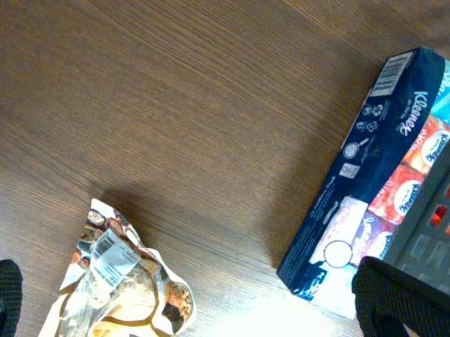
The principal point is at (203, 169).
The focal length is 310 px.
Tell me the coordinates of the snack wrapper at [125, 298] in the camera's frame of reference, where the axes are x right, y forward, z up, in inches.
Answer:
(-2.7, 10.6, -4.5)
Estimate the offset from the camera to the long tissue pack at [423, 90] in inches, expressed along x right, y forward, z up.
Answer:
(8.1, 11.0, 2.9)
